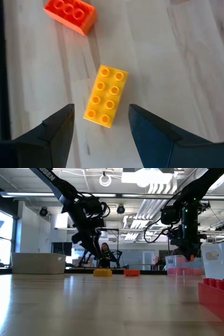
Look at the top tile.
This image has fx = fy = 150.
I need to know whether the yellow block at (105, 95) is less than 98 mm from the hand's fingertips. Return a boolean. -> True
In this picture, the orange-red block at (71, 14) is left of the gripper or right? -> Left, that's it.
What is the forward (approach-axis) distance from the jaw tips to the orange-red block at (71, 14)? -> Roughly 0.115 m ahead of the tips.
